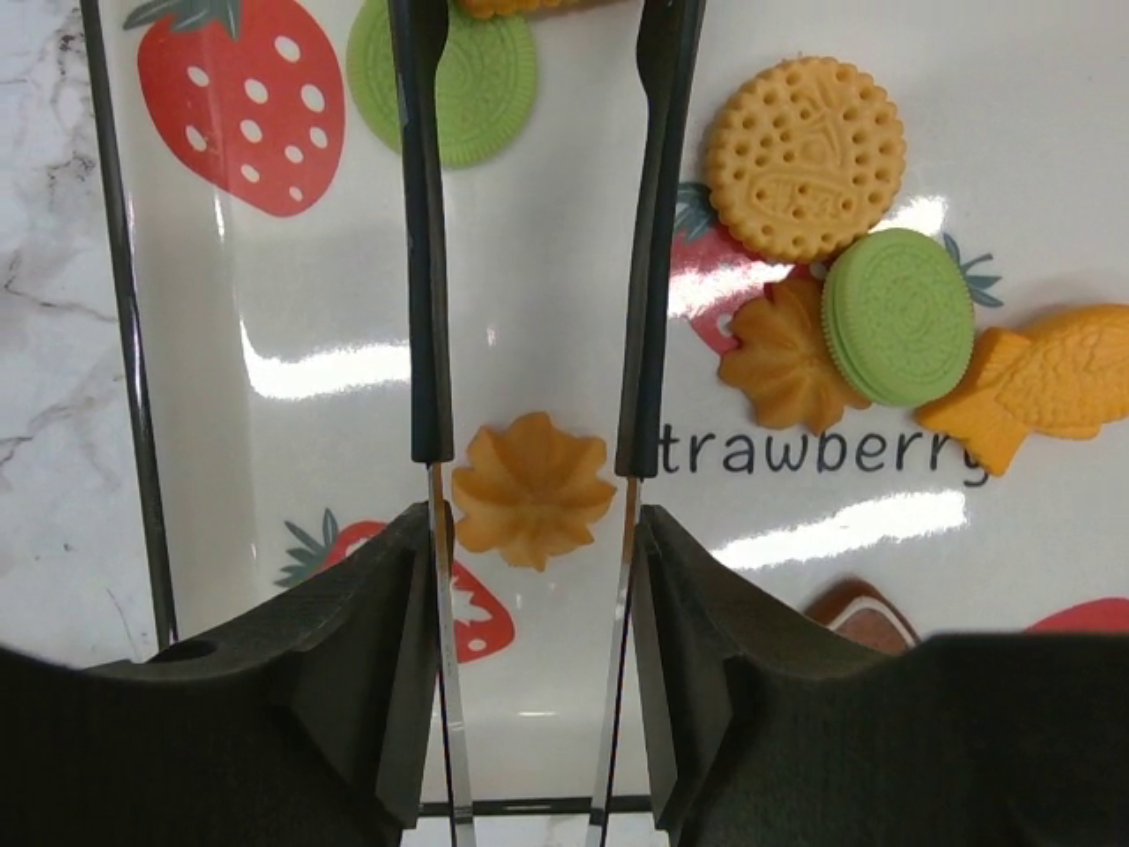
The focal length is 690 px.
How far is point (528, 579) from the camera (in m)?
0.197
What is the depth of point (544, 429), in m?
0.183
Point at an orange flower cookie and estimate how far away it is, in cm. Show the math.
Location: (531, 493)
Opposite edges: (501, 555), (559, 430)
Apparent span = sqrt((559 - 501)**2 + (555 - 430)**2) = 138 px
Real span ~ 3.9 cm
Distance from the camera = focal length * real span / apparent span = 690 * 3.9 / 138 = 19.5 cm
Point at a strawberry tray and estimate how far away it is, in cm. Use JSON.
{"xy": [260, 256], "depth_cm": 17.5}
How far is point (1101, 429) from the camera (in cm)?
19.3
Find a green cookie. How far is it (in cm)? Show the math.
Location: (900, 330)
Opposite edges: (871, 235), (926, 401)
Apparent span = sqrt((926 - 871)**2 + (401 - 235)**2) = 175 px
Real span ~ 4.2 cm
Distance from the camera = focal length * real span / apparent span = 690 * 4.2 / 175 = 16.6 cm
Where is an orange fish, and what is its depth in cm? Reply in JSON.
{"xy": [1052, 378], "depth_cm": 17.3}
